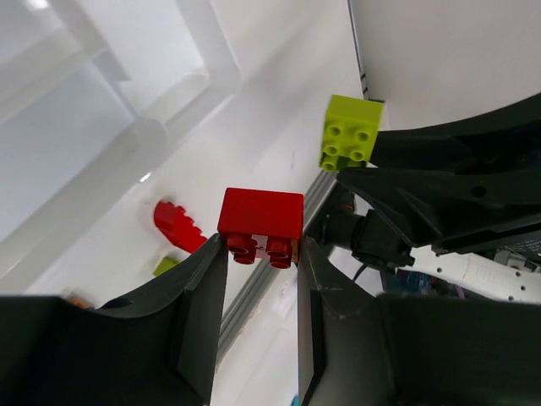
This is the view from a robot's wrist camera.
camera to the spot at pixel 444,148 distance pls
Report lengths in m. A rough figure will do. Approximately 0.21 metres
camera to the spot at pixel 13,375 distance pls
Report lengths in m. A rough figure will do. Approximately 0.03 metres
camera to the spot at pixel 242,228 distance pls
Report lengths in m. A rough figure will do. Approximately 0.13 metres
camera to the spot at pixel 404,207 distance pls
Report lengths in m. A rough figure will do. Approximately 0.22 metres
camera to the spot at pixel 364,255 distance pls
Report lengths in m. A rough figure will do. Approximately 0.50 metres
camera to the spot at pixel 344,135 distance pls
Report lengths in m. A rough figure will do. Approximately 0.20 metres
